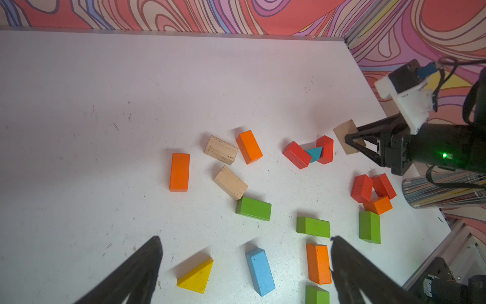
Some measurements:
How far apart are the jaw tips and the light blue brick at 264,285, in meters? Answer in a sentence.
The light blue brick at 264,285 is located 0.244 m from the end effector's fingertips.
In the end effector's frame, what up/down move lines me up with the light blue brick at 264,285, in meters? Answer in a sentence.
The up/down move of the end effector in its own frame that lines it up with the light blue brick at 264,285 is 0.224 m down.
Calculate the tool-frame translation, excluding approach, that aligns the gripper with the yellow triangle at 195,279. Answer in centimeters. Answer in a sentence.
In gripper coordinates, pointing the fingers straight at the yellow triangle at 195,279 calls for a shift of 7.3 cm to the left and 18.7 cm down.
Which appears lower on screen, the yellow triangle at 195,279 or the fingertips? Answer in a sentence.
The yellow triangle at 195,279 is lower in the image.
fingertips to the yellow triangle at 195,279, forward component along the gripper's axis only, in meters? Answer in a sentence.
The forward offset of the yellow triangle at 195,279 from the gripper's fingertips along the gripper's pointing direction is 0.081 m.
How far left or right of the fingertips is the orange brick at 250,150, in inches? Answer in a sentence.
Lining my fingers up with the orange brick at 250,150 takes a sideways move of 0.6 in to the right.
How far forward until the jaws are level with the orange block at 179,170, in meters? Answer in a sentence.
The forward offset of the orange block at 179,170 from the gripper's fingertips along the gripper's pointing direction is 0.183 m.
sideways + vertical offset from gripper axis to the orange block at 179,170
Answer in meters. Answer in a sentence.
To line the gripper up with the orange block at 179,170 in its own frame, it should move 0.110 m to the left and 0.074 m down.
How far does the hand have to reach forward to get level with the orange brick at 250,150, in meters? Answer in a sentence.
Along where the gripper points, the separation between its tips and the orange brick at 250,150 is 0.252 m.
